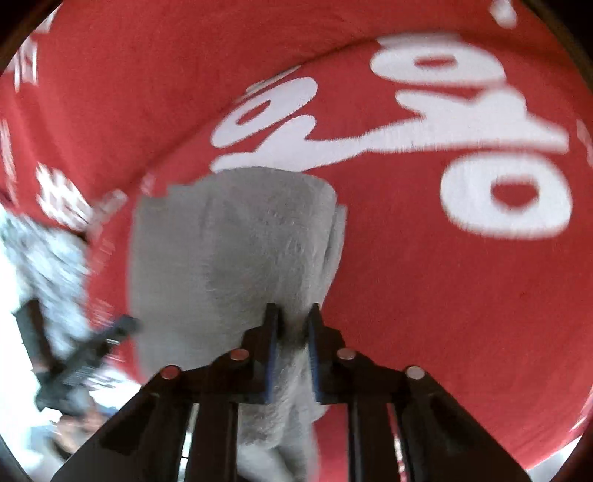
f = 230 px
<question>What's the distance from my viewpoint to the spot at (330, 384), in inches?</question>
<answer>Its depth is about 2.7 in.</answer>
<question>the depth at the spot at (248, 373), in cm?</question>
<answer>That's 7.2 cm.</answer>
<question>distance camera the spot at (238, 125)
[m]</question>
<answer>Roughly 0.251 m from the viewpoint.</answer>
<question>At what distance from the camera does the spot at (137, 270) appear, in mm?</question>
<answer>I'd estimate 224 mm.</answer>
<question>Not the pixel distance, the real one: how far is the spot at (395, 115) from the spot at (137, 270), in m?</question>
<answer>Close to 0.310 m.</answer>
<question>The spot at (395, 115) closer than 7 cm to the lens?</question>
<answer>no</answer>
